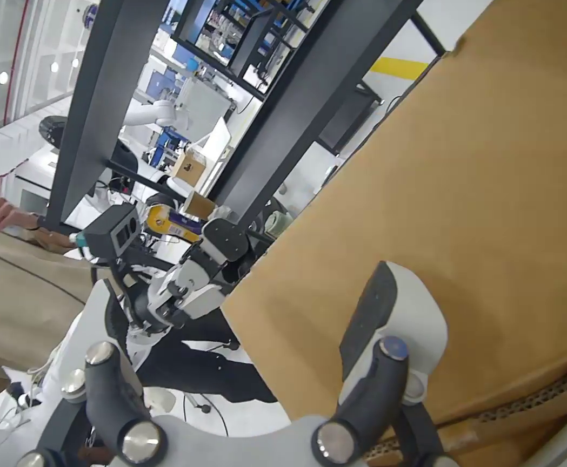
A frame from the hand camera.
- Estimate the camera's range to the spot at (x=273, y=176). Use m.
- The depth is 0.504 m.
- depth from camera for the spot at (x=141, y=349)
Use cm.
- I'd say 31.8 cm.
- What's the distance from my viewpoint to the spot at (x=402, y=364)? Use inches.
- Estimated at 2.8 in.
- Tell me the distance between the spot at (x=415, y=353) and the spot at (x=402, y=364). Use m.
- It comes to 0.011 m.
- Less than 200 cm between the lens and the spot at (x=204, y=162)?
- Yes
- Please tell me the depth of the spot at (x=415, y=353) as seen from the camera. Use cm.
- Roughly 7.9 cm from the viewpoint.
